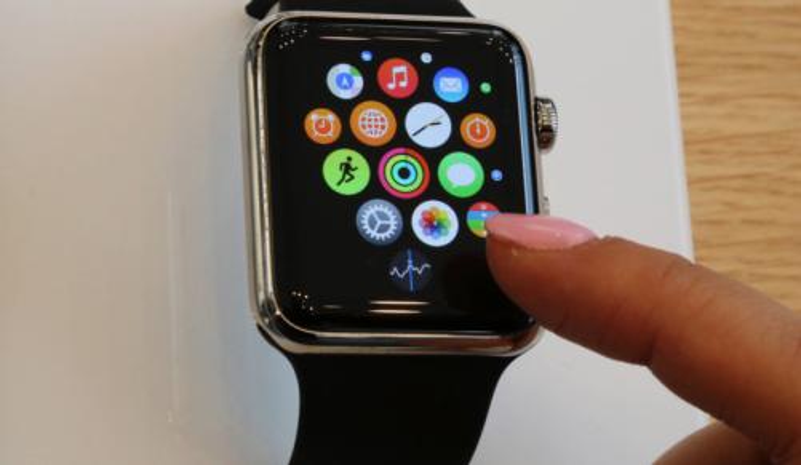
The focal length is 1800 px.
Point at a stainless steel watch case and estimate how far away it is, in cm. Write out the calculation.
Position in the image: (266, 222)
Edges: (275, 15), (400, 353)
Apparent span = √((400 − 275)² + (353 − 15)²) = 360 px
True span ≈ 4.3 cm
Depth = focal length × true span / apparent span = 1800 × 4.3 / 360 = 21.5 cm
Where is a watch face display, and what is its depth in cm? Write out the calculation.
Position in the image: (392, 171)
Edges: (392, 21), (395, 331)
Apparent span = √((395 − 392)² + (331 − 21)²) = 310 px
True span ≈ 3.8 cm
Depth = focal length × true span / apparent span = 1800 × 3.8 / 310 = 22.1 cm
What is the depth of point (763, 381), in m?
0.19
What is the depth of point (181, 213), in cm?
22.7
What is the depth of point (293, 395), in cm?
22.6
